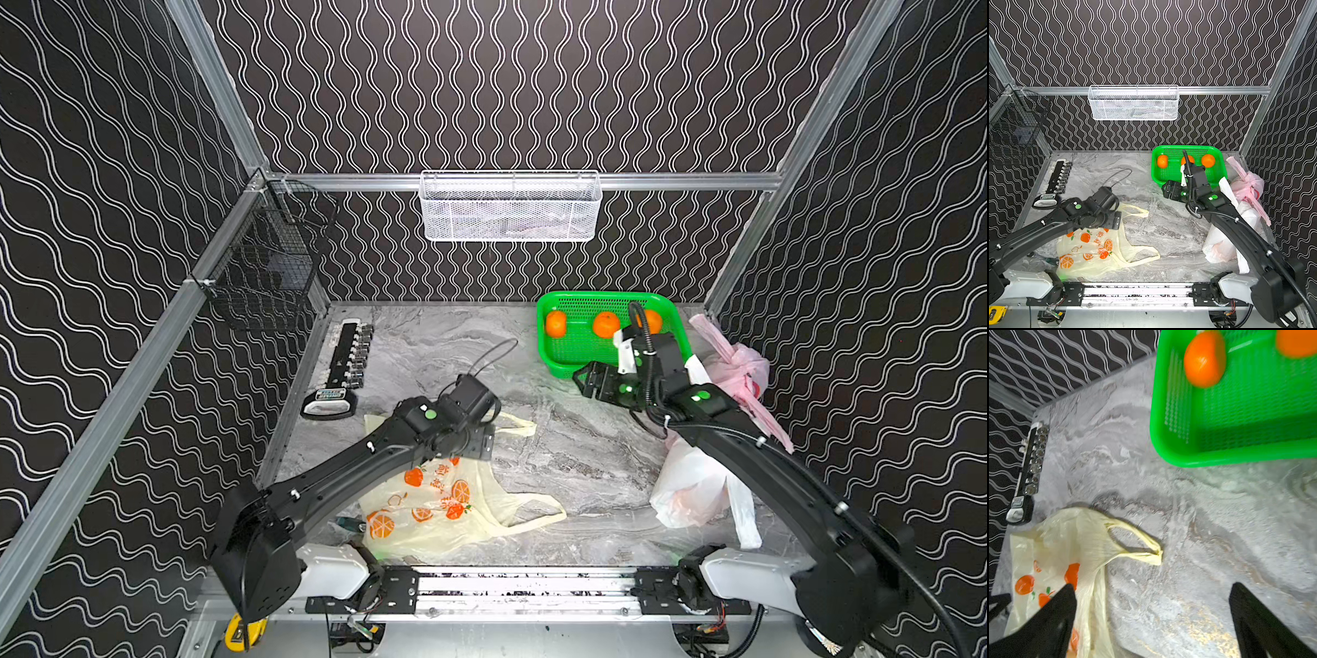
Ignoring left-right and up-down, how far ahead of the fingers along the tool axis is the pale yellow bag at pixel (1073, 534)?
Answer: around 25cm
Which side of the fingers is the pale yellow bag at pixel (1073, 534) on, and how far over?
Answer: left: 18cm
